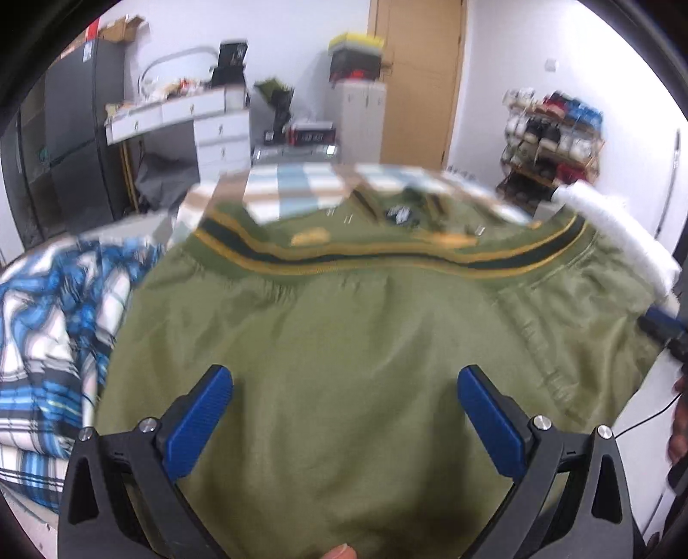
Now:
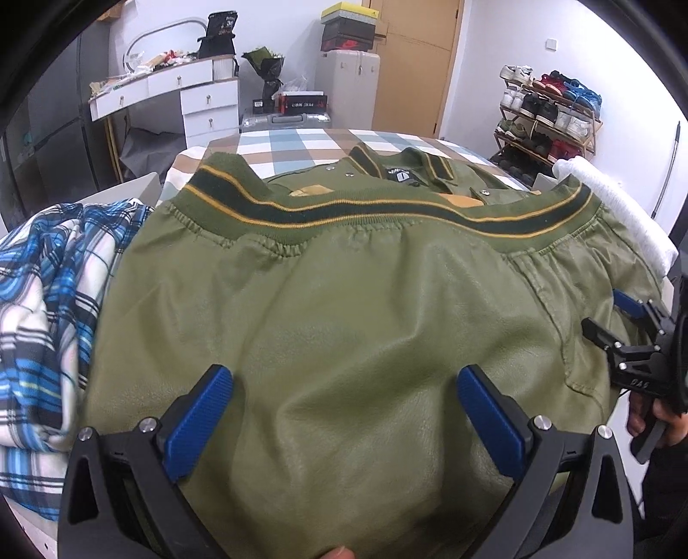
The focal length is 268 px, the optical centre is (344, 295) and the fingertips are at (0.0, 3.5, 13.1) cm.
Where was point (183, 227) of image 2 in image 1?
[191, 269]
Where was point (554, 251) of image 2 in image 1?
[546, 283]
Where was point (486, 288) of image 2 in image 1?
[470, 326]
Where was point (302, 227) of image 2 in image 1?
[298, 273]
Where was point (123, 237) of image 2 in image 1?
[137, 276]
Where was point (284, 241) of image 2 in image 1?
[281, 284]
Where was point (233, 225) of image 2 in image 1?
[235, 270]
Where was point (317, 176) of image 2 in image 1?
[316, 220]
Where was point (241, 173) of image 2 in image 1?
[244, 223]
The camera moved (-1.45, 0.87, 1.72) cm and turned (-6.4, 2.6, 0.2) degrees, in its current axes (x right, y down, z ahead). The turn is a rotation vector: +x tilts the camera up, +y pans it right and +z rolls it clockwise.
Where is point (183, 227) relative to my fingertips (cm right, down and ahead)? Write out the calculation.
Match in image 1: (191, 269)
Lens distortion: too large to triangulate
Depth by eye ≈ 14.9 cm
Right of the camera ≈ -10.6 cm
Down from the camera ≈ -4.5 cm
Offset = (right, down, depth) − fingertips = (-10.6, -4.5, 14.9) − (0.0, 3.5, 13.1) = (-10.6, -8.0, 1.8) cm
Between the fingers? no
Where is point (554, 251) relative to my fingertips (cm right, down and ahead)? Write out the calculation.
Match in image 1: (546, 283)
Lens distortion: too large to triangulate
Depth by eye ≈ 19.9 cm
Right of the camera ≈ 20.5 cm
Down from the camera ≈ -4.3 cm
Offset = (right, down, depth) − fingertips = (20.5, -4.3, 19.9) − (0.0, 3.5, 13.1) = (20.5, -7.8, 6.8) cm
Between the fingers? no
